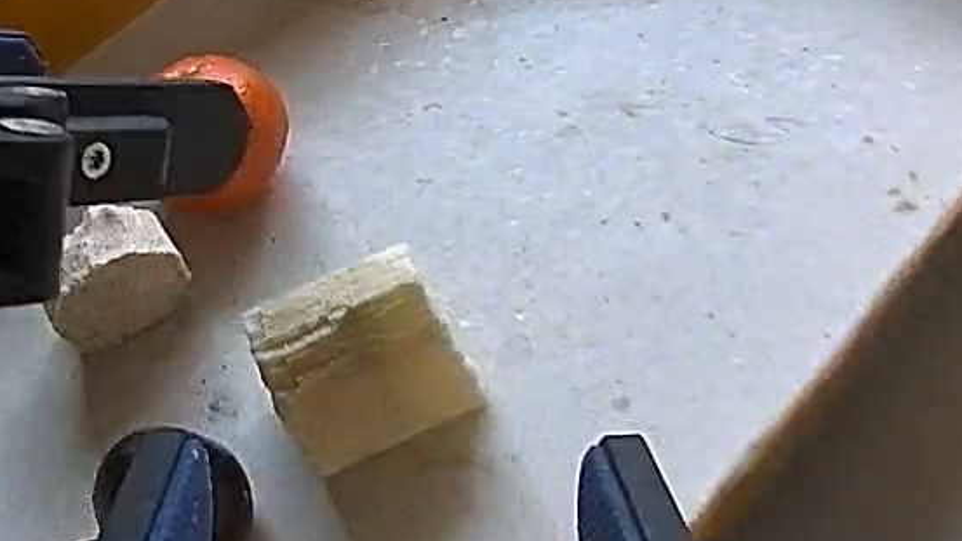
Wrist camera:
Question: how wide would u say the pale fruit chunk at pixel (354, 357) is
(in centimeters) Tell me briefly.
Answer: Around 3.1 centimeters across.

Question: Need the farther of the yellow-rimmed white tray and the pale fruit chunk at pixel (354, 357) from the camera. Tell me briefly.
Answer: The yellow-rimmed white tray is further away.

